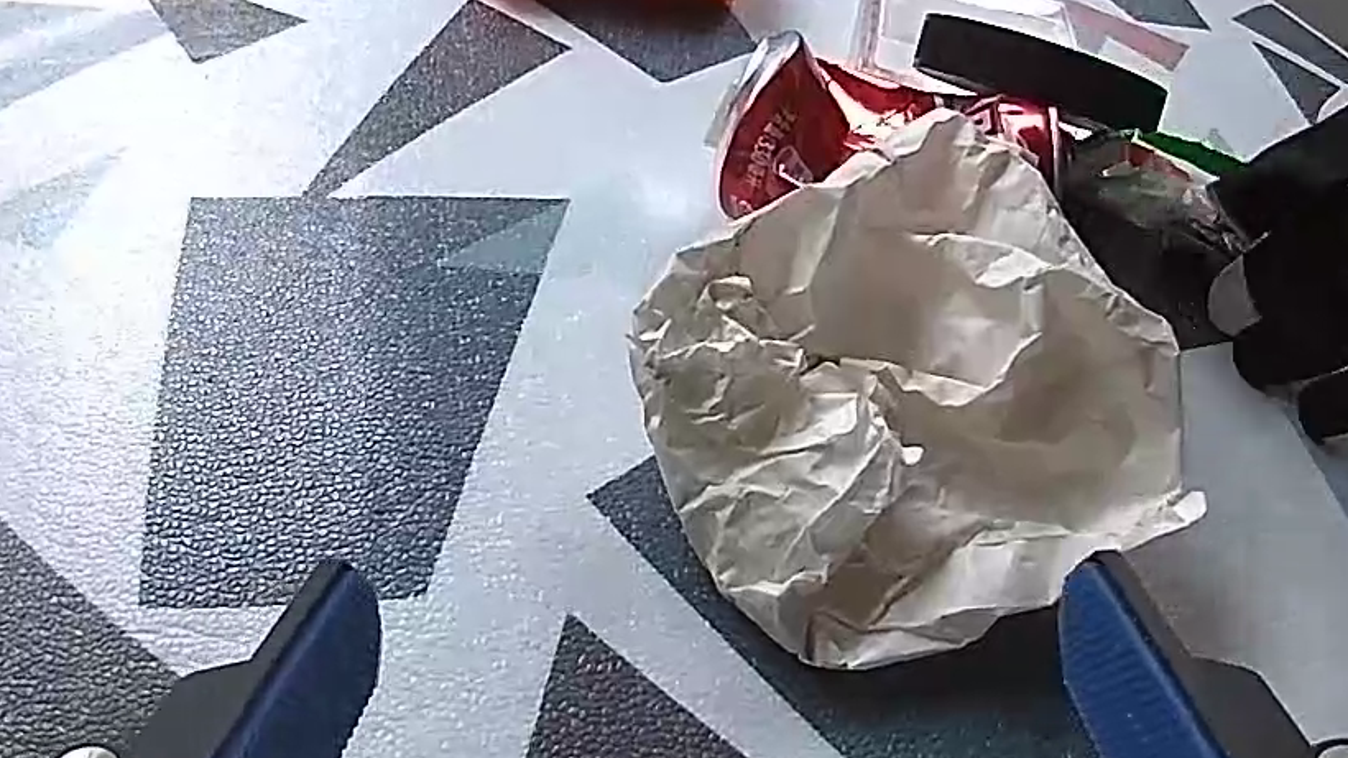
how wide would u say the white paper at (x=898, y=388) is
Best guess: 0.107 m.
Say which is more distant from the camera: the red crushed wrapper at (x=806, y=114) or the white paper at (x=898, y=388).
The farther one is the red crushed wrapper.
